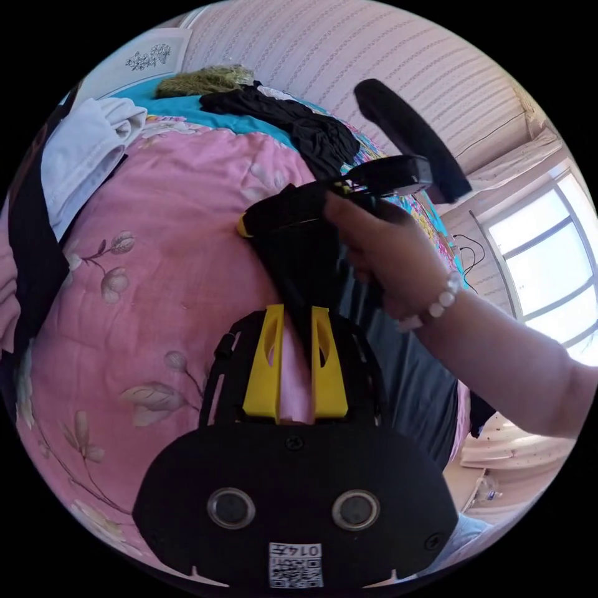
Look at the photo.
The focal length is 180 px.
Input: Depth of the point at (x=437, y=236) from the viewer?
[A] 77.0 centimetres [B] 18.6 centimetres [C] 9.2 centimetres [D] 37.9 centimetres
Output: [A]
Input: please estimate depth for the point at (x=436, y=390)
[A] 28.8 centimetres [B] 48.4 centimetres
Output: [A]
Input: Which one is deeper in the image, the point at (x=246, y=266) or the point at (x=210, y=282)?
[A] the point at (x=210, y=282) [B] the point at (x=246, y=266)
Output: [B]
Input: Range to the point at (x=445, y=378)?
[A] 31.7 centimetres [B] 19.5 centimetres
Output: [A]
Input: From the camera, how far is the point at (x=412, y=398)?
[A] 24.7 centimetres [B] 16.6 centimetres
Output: [A]
